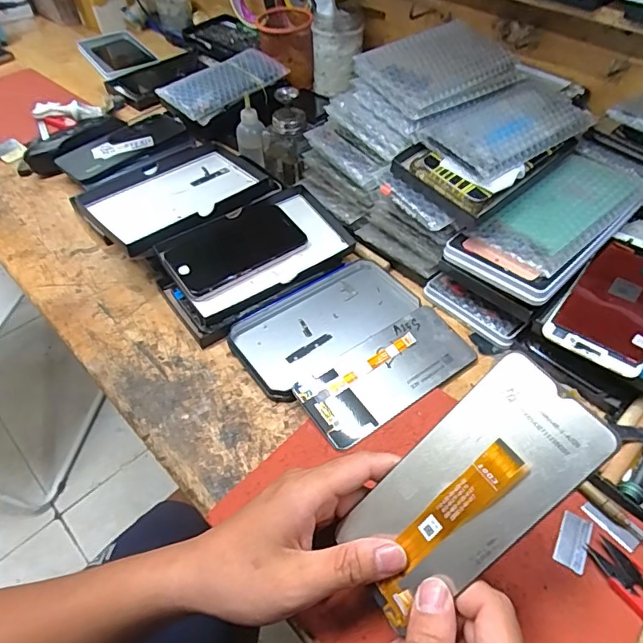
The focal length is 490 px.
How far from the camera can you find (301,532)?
11.04 inches

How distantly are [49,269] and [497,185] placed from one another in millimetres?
454

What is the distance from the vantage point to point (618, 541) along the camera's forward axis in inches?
13.17

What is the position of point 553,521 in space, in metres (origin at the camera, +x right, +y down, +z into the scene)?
(0.163, 0.140, 0.346)

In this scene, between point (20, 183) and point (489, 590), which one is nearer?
point (489, 590)

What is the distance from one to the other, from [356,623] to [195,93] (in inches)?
25.15

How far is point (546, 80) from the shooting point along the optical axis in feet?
1.702

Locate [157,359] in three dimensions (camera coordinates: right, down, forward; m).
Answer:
(-0.149, 0.035, 0.449)

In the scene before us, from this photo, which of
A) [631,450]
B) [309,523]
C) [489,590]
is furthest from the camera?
[631,450]

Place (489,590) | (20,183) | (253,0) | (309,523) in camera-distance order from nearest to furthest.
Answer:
(489,590)
(309,523)
(20,183)
(253,0)

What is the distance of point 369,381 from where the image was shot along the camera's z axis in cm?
41.9

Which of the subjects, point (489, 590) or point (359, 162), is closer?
point (489, 590)

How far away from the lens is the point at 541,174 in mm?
470

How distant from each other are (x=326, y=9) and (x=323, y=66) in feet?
0.223

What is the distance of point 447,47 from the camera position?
503 millimetres

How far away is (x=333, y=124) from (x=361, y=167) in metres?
0.057

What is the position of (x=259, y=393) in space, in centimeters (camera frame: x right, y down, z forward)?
(-5.4, 6.2, 42.6)

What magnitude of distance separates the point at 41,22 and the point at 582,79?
2.899 feet

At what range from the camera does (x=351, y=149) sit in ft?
1.600

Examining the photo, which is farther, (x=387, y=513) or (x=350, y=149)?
(x=350, y=149)

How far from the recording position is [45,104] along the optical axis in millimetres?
698

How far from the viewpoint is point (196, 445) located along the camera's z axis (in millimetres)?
393

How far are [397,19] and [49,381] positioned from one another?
1.092 m
